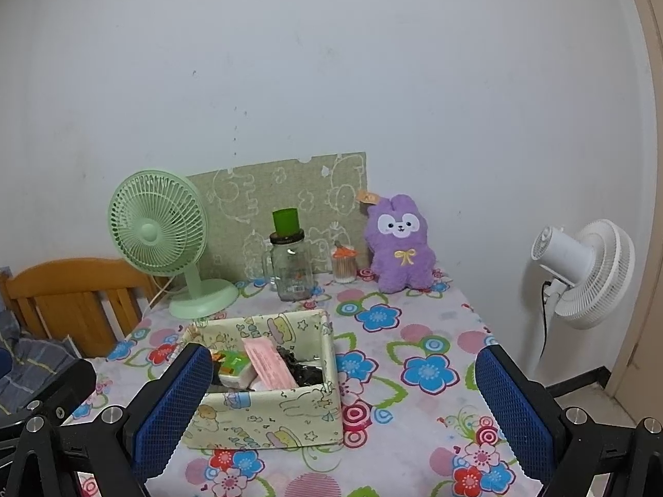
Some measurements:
From where the picture was taken, the green fan at <158, 220> is about 50.6 cm away.
Side to side, the width of the purple plush bunny at <404, 260> is about 11.9 cm.
distance from the purple plush bunny at <404, 260> to the cream cartoon-print fabric box at <304, 416> is roughly 41.6 cm
From the look of it, the purple plush bunny at <404, 260> is 64.0 cm from the camera.
The image puts the cream cartoon-print fabric box at <304, 416> at a depth of 28.9 cm.
